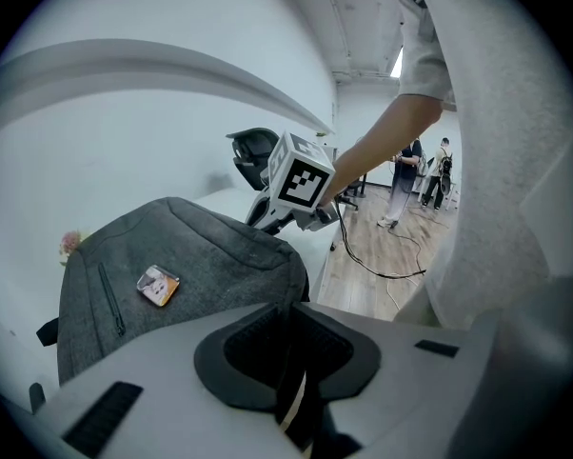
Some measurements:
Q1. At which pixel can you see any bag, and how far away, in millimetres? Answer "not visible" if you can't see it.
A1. x=187, y=266, 172 mm

